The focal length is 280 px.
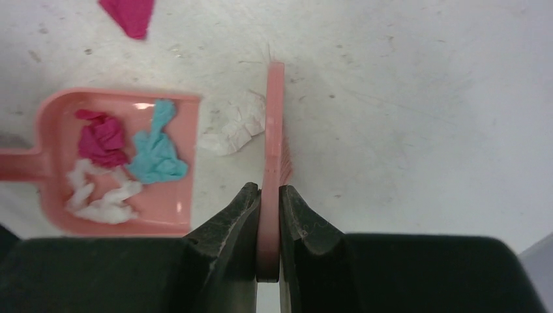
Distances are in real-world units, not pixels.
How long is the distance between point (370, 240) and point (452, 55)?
0.998 feet

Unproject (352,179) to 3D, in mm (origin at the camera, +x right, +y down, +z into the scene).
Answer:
(83, 25, 300)

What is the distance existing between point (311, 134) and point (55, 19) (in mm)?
243

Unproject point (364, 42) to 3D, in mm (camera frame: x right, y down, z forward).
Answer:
(83, -105, 259)

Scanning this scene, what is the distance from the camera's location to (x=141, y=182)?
27.2 cm

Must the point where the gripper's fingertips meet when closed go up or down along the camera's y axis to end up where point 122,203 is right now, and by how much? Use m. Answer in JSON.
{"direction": "down", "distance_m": 0.028}

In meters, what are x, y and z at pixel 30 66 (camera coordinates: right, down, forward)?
(-0.212, -0.077, 0.243)

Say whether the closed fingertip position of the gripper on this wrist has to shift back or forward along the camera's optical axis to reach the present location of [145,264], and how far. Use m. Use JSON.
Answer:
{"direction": "back", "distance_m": 0.119}

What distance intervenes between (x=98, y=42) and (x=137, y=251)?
273 mm

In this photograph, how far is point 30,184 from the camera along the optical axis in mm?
274

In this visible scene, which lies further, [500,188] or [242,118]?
[500,188]

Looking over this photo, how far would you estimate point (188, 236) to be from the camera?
0.257ft

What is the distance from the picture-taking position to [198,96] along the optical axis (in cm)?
26.1

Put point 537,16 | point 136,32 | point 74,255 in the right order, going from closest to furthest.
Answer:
point 74,255 < point 136,32 < point 537,16

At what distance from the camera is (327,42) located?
0.840ft

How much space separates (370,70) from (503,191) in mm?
216

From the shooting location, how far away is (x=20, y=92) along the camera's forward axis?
24.8 cm

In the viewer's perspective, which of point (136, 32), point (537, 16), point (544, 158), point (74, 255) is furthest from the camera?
point (544, 158)

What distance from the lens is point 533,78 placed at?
0.28 metres

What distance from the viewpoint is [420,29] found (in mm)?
259

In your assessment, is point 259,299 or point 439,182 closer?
point 439,182

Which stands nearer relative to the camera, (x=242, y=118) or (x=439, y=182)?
(x=242, y=118)

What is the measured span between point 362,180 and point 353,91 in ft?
0.31

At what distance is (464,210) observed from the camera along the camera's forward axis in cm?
32.3

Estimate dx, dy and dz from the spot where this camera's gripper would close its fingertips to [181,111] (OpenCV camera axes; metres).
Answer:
(-0.084, -0.060, 0.115)

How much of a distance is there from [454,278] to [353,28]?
0.866ft

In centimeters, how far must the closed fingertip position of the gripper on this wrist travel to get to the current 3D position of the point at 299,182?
14.9
